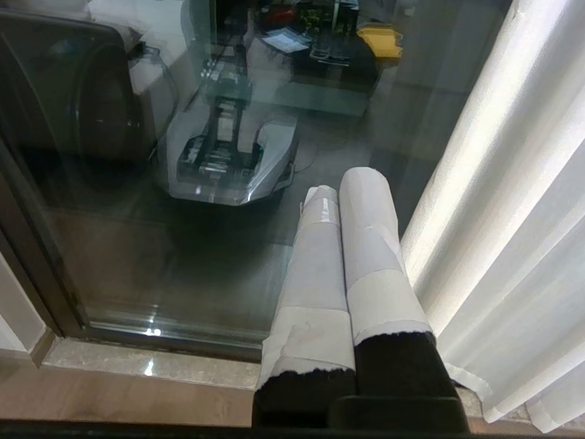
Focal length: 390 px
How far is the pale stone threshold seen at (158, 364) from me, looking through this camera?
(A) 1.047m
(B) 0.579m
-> (A) 1.047m
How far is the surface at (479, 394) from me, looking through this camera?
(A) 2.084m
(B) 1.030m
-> (B) 1.030m
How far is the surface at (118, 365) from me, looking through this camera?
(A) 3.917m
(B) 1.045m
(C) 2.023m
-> (B) 1.045m
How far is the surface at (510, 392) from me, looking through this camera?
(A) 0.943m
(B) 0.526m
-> (A) 0.943m
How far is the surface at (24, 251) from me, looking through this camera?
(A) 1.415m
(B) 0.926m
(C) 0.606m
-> (B) 0.926m
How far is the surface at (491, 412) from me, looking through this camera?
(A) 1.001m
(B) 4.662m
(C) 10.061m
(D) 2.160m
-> (A) 1.001m
